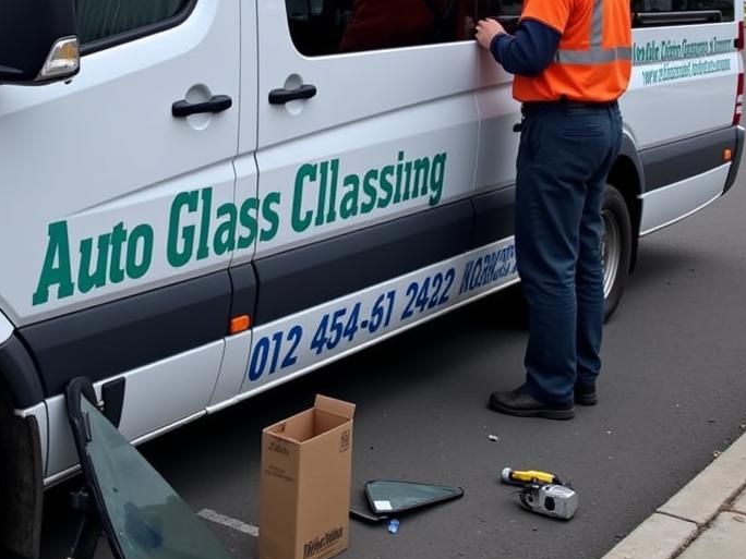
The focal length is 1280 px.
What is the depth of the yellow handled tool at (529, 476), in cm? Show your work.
Edge pixels: (500, 478), (567, 485)
True size across the line of sight ~ 23.5 cm
Size in pixels = sqrt((567 - 500)**2 + (485 - 478)**2) = 67 px
Distance from the camera = focal length * true size / size in pixels = 1280 * 23.5 / 67 = 449.0 cm
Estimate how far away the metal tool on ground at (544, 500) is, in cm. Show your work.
Edge pixels: (518, 495), (578, 505)
True size across the line of sight ~ 20.2 cm
Size in pixels = sqrt((578 - 518)**2 + (505 - 495)**2) = 61 px
Distance from the camera = focal length * true size / size in pixels = 1280 * 20.2 / 61 = 423.9 cm
